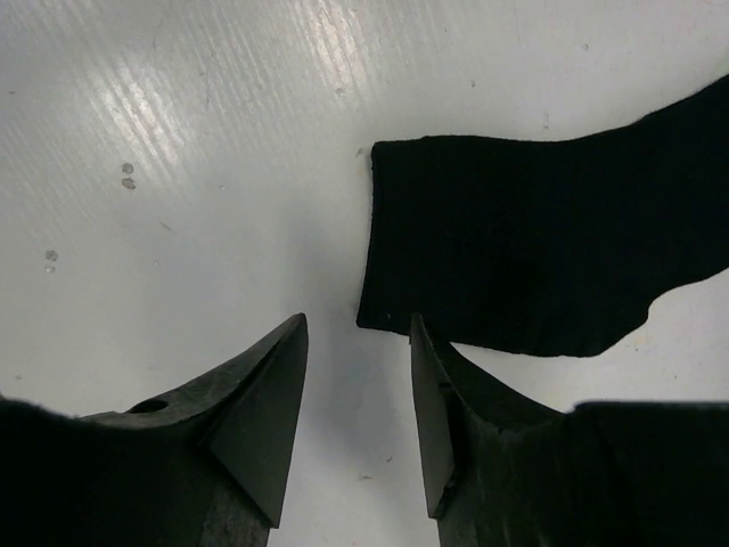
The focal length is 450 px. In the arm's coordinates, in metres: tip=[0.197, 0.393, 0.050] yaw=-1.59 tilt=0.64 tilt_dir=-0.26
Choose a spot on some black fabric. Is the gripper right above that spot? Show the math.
Black fabric: pixel (530, 247)
Spot straight below the gripper: (346, 293)
Gap right in the image: about 0.079 m
Gap up in the image: about 0.017 m
Image right, in the arm's axes = (cos(yaw), sin(yaw)) = (cos(-1.59), sin(-1.59)) = (-0.019, -1.000)
Image up, in the arm's axes = (-sin(yaw), cos(yaw)) = (1.000, -0.019)
Move = gap right * image right + gap up * image up = 0.079 * (-0.019, -1.000) + 0.017 * (1.000, -0.019) = (0.015, -0.079) m
New position = tip + move = (0.197, 0.393) + (0.015, -0.079) = (0.212, 0.314) m
Length of the move = sqrt(0.015^2 + (-0.079)^2) = 0.080 m
Lined up (within 0.02 m)? 0.080 >= 0.02, so no
